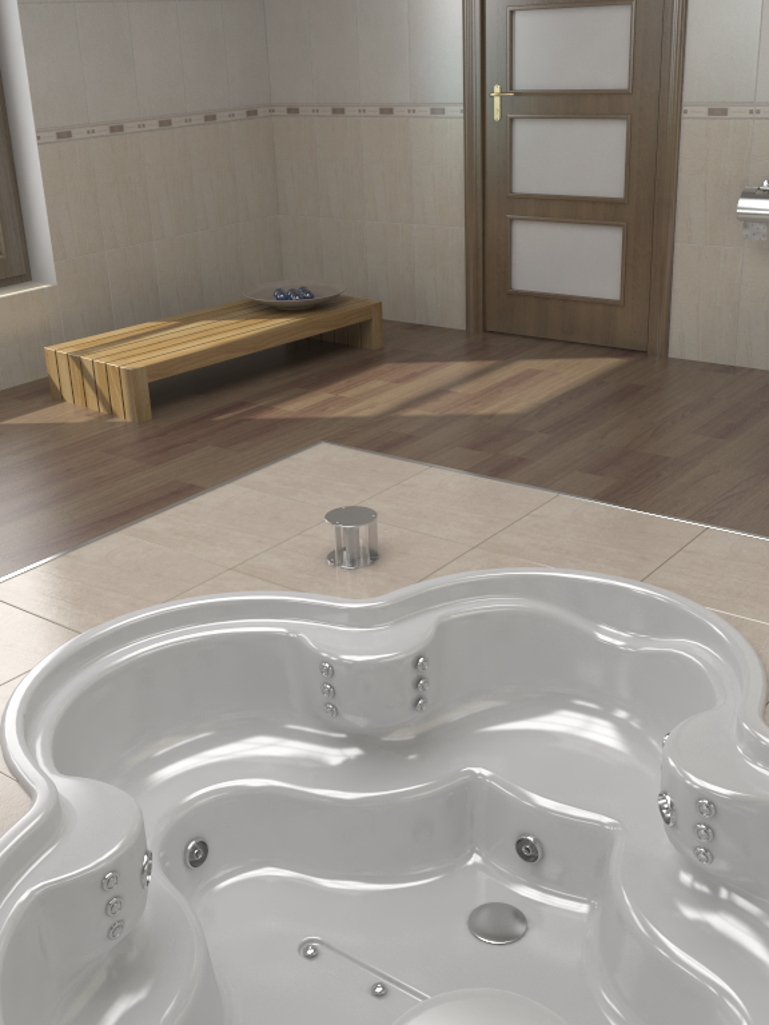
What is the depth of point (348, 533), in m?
3.317
